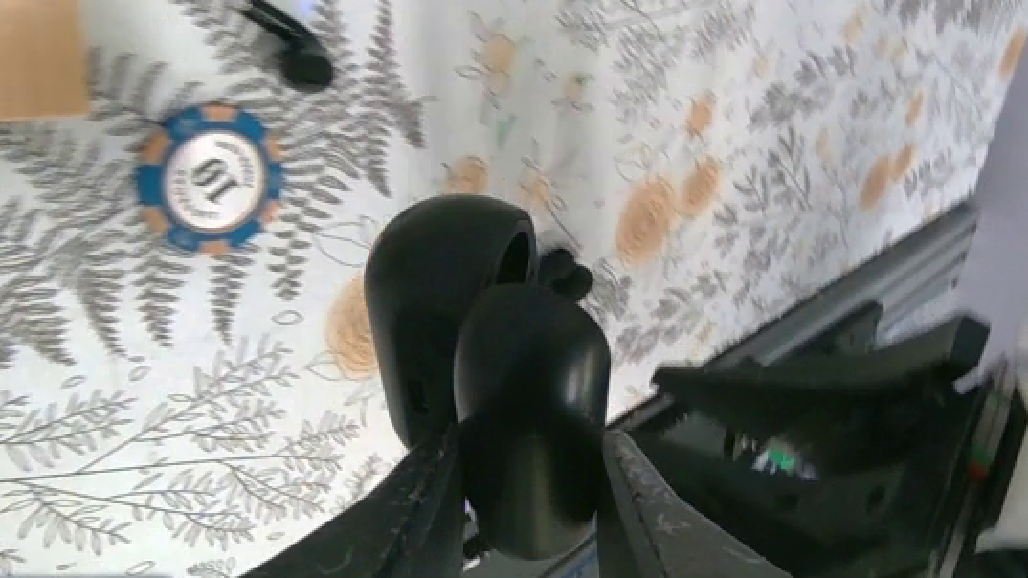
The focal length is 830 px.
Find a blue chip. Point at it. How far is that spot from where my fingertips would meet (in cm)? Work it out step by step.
Where the fingertips would meet: pixel (527, 443), depth ≈ 14.9 cm
Blue chip: pixel (211, 178), depth ≈ 21.6 cm
Forward = object depth − fingertip depth = 21.6 − 14.9 = 6.7 cm
Right of the fingertips ≈ -8.4 cm
Down from the fingertips ≈ -6.1 cm
Total distance = √(forward² + right² + down²) = √(6.7² + (-8.4)² + (-6.1)²) = 12.4 cm
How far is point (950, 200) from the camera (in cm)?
69.5
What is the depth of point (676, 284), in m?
0.420
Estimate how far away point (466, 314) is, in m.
0.121
